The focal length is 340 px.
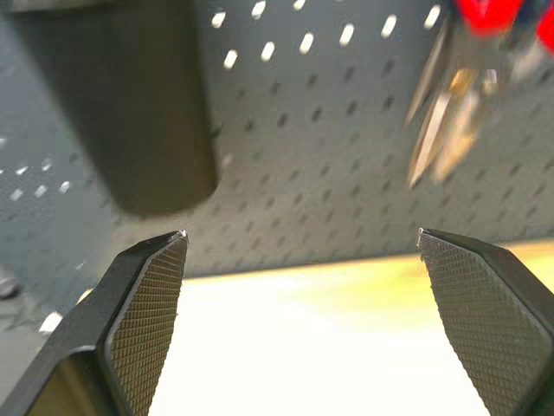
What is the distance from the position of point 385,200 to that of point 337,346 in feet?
0.38

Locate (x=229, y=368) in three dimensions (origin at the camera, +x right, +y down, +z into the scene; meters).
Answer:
(-0.037, 0.124, 0.264)

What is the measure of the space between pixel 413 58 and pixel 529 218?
0.17m

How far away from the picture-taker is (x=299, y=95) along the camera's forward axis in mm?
194

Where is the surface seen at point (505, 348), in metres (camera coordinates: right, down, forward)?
(0.045, 0.028, 0.067)

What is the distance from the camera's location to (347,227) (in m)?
0.28

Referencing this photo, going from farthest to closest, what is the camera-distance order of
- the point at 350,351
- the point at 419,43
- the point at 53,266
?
the point at 53,266 → the point at 350,351 → the point at 419,43

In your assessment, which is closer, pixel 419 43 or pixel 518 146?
pixel 419 43

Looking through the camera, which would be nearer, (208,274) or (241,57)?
(241,57)

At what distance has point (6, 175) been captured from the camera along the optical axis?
222 millimetres

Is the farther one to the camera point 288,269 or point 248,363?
point 288,269

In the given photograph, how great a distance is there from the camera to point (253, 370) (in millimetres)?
259

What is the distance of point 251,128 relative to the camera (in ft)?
0.69

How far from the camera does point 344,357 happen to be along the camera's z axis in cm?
25.0

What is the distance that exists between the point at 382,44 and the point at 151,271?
0.16 m

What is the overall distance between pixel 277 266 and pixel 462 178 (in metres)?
0.17

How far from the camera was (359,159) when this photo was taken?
0.23 m

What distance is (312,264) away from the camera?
309mm

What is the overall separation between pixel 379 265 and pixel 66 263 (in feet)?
0.90

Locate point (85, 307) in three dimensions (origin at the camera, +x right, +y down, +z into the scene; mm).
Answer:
(-36, 18, 64)

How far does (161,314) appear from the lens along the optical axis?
8.1 centimetres

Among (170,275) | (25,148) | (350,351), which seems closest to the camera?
(170,275)

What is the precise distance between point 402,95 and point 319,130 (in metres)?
0.05
